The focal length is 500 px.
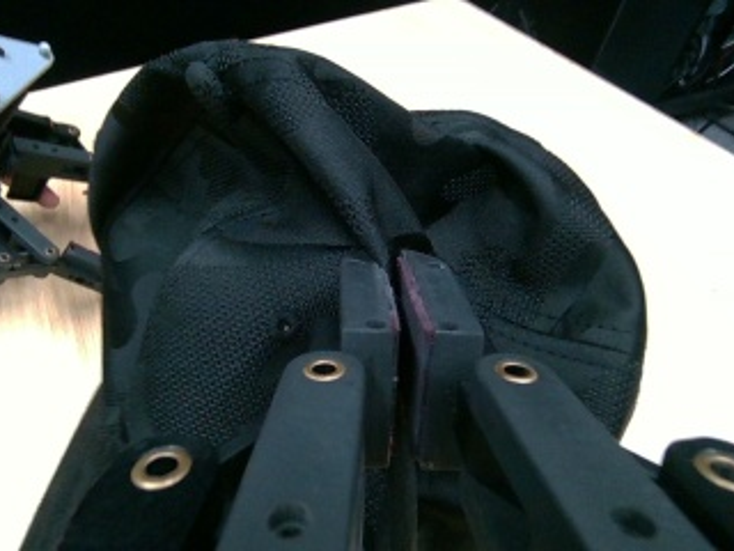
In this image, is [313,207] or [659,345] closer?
[313,207]

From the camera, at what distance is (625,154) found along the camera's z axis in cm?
40.6

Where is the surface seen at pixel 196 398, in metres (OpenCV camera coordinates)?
(-0.033, 0.024, 0.095)

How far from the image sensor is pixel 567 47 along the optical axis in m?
1.383

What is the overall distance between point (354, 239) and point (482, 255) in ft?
0.119

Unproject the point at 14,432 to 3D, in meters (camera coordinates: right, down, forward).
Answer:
(-0.179, 0.080, 0.246)

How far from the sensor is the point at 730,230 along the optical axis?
35.3 cm

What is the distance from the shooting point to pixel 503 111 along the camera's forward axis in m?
0.441

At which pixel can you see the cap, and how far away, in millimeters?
[244, 285], 101 millimeters

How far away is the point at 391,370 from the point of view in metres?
0.081

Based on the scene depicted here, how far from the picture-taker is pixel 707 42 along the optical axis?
1527 mm

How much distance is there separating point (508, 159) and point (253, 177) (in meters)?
0.064

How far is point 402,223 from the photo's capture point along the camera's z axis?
0.119m

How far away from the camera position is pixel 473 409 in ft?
0.238

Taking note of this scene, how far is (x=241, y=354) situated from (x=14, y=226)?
7.76 inches

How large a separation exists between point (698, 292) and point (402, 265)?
11.42 inches

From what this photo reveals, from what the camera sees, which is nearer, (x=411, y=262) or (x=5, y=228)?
(x=411, y=262)

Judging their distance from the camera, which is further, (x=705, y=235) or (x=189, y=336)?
(x=705, y=235)
